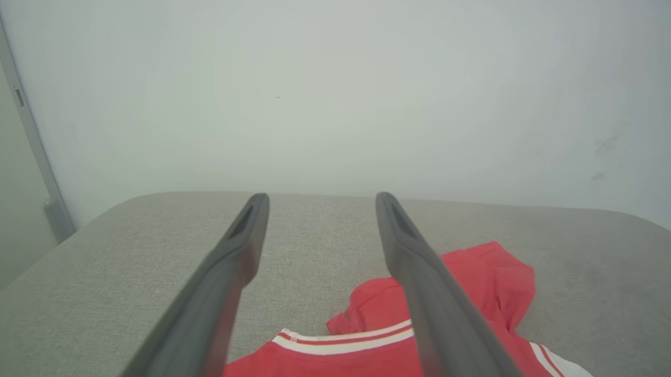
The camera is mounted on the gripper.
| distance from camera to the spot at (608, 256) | 39.7 centimeters |
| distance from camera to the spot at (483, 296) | 27.3 centimeters |
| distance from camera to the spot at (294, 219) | 43.5 centimeters |
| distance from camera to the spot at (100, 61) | 55.9 centimeters |
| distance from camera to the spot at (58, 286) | 29.4 centimeters |
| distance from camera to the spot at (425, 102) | 61.8 centimeters |
